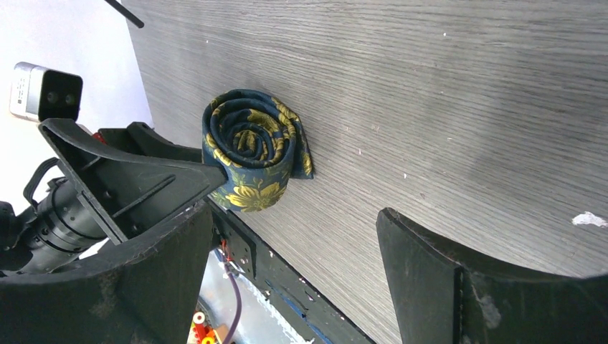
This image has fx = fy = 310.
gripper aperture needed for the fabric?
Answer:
Approx. 7.8 centimeters.
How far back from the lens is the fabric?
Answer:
Approx. 23.2 centimeters.
